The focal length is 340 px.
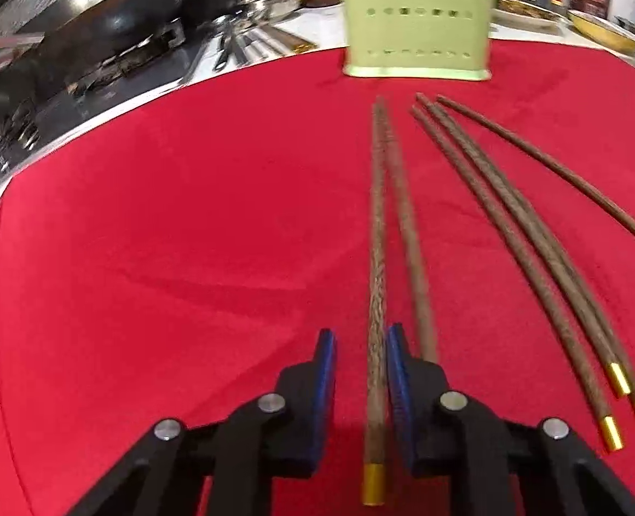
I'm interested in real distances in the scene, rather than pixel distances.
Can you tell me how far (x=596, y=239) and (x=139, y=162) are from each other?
33.0 cm

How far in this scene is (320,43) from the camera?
38.0 cm

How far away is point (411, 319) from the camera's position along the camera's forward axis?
13.2cm

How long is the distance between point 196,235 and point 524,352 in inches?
6.84

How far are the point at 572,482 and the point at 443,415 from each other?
0.036m

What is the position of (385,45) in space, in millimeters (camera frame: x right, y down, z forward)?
(56, -191, 254)

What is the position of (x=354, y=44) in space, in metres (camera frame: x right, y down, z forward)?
(0.029, -0.194, 0.262)

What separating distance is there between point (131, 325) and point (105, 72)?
527 millimetres

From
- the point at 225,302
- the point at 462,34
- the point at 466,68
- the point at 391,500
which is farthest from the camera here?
the point at 466,68

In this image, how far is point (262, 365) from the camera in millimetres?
131

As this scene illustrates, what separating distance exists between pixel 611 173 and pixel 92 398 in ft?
1.135

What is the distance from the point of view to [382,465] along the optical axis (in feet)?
0.321

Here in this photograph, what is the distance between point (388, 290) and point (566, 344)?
0.082m

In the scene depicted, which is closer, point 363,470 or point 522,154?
point 363,470

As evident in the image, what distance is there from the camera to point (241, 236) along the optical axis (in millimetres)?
176

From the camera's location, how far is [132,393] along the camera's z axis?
0.428 feet

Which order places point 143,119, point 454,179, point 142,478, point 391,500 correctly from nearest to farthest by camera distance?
point 142,478, point 391,500, point 454,179, point 143,119

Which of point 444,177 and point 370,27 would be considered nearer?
point 444,177

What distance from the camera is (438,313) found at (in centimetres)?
13.2

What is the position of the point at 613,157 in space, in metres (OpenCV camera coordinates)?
(0.223, -0.079, 0.175)

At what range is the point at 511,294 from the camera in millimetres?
130

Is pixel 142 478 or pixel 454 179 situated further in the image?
pixel 454 179

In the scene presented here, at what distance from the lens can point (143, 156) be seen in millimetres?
255
